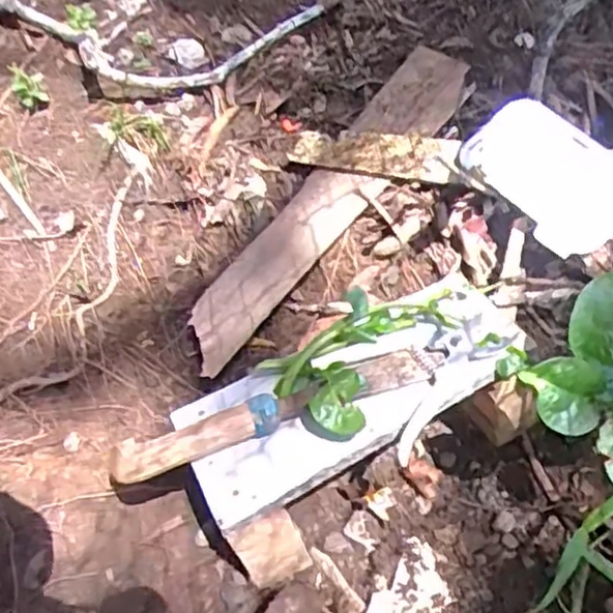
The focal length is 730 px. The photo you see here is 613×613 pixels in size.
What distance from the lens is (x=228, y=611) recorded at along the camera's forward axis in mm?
572

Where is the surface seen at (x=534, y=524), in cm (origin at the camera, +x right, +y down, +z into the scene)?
(19.3, 18.5, 61.6)

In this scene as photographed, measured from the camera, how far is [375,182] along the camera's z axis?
2.719 feet

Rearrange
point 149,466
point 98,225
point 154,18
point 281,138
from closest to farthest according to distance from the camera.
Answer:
point 149,466, point 98,225, point 281,138, point 154,18

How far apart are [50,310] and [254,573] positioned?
0.36m

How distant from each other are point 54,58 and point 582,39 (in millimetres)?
719

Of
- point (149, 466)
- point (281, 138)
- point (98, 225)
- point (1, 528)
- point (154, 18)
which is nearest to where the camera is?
point (149, 466)

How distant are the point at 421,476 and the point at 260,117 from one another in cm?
47.2

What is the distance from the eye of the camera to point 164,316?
2.611ft

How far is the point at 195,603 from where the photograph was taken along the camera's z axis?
58.1 cm

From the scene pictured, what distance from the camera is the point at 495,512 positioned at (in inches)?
24.85

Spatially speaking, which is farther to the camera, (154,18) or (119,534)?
(154,18)

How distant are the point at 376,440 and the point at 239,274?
288mm

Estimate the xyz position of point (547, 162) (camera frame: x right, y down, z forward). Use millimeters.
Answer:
(263, -158, 795)

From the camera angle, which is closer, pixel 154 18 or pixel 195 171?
pixel 195 171

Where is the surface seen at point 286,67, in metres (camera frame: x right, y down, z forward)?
(-0.027, -0.314, 0.965)

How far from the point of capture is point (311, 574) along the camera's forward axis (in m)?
0.59

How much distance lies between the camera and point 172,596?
58.5cm

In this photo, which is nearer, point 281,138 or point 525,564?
point 525,564

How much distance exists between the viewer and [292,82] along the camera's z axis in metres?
0.92

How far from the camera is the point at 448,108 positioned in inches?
35.17

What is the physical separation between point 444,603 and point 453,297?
254 mm

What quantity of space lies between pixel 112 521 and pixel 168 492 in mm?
54
